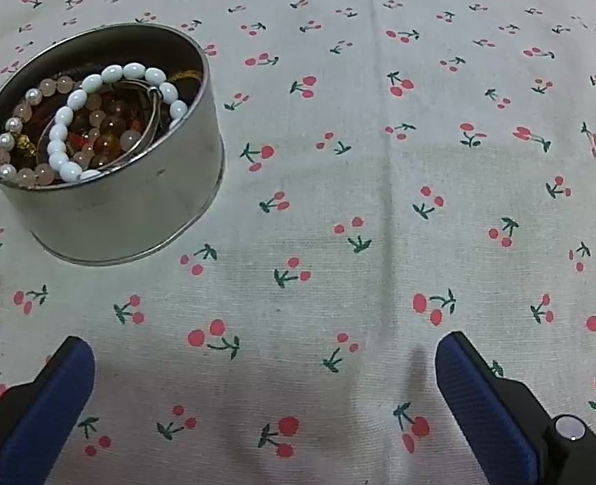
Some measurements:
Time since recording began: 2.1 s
For pixel 322,302 and pixel 540,20, whose distance to the camera is larger?
Pixel 540,20.
Need to know how much deeper pixel 31,255 is than pixel 283,467. A rough figure will do.
4 cm.
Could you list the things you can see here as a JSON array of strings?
["round metal tin", "beaded jewellery", "cherry-patterned cloth", "gripper fingers"]
More than 28 cm between the camera and the tin located at 137,214? Reply YES or NO.
NO.
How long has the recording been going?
2.1 seconds
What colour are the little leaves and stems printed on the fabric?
The leaves and stems are dark green.
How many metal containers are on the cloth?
There is one metal container.
